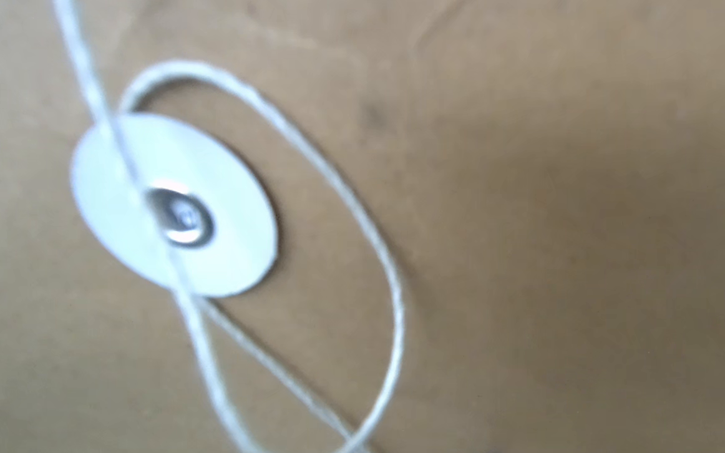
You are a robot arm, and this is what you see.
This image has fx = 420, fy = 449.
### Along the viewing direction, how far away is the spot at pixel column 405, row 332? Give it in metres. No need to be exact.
0.07 m

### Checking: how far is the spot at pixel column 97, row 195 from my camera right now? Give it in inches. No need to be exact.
3 in

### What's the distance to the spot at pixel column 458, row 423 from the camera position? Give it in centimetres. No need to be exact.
8 cm

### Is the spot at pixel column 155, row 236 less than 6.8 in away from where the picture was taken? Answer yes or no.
yes

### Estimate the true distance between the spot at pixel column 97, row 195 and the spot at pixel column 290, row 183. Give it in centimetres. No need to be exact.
3 cm

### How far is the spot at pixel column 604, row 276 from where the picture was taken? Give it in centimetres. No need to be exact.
6 cm

